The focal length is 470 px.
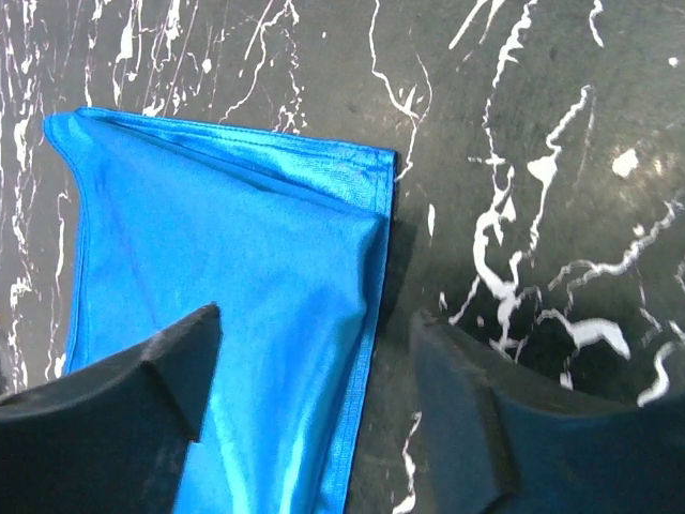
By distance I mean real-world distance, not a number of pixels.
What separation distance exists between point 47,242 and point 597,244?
0.392 meters

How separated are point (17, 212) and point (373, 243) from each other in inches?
15.01

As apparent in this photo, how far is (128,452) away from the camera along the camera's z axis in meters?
0.097

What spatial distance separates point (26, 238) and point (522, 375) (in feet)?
1.454

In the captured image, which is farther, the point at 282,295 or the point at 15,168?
the point at 15,168

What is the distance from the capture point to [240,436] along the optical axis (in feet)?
0.766

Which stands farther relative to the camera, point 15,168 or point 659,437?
point 15,168

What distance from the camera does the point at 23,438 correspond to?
0.064 meters

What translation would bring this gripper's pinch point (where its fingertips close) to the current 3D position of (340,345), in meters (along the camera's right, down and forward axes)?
(0.009, 0.016, 0.035)

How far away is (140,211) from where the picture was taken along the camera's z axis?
27.0cm

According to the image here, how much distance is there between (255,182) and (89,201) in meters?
0.168

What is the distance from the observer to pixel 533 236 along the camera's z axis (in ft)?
0.462

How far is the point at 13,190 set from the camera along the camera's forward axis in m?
0.408

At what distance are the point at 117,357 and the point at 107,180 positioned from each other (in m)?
0.224

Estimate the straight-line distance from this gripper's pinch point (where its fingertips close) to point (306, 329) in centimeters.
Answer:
5.0

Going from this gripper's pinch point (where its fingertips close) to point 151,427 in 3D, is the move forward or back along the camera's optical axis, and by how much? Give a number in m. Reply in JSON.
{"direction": "back", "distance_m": 0.040}

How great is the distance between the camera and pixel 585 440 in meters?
0.060

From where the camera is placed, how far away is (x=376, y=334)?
180 millimetres

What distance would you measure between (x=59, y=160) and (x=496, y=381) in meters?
0.359

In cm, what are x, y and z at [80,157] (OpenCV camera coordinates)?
(-17.4, -6.6, 30.5)

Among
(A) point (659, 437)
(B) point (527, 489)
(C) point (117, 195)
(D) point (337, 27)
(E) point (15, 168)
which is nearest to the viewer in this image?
(A) point (659, 437)

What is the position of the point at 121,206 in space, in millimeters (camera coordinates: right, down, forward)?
(-136, -31, 284)

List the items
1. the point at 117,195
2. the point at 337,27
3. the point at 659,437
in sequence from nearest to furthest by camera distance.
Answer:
1. the point at 659,437
2. the point at 337,27
3. the point at 117,195

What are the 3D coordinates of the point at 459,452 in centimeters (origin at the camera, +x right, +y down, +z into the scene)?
(3.0, 5.0, 11.7)

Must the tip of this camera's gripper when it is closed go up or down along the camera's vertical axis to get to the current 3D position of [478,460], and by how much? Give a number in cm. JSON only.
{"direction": "down", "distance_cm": 2.6}

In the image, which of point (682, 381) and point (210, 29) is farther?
point (210, 29)

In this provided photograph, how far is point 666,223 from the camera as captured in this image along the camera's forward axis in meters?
0.121
